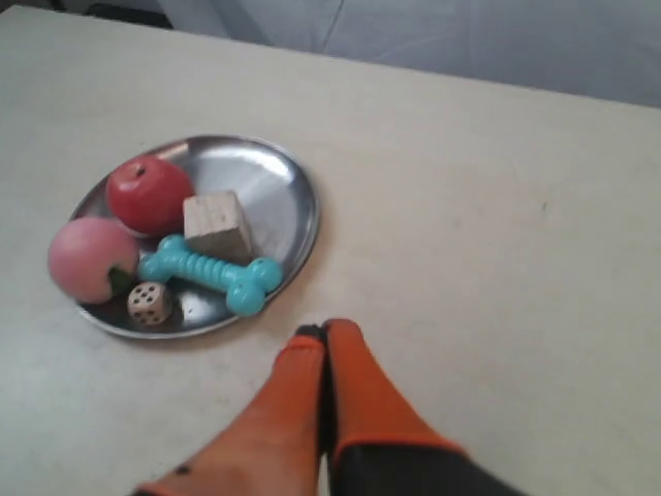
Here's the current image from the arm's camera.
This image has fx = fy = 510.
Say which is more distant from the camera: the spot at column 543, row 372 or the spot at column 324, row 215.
The spot at column 324, row 215.

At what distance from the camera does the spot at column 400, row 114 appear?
24.7 inches.

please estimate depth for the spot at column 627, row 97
27.3 inches.

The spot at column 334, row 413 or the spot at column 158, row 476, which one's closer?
The spot at column 334, row 413.

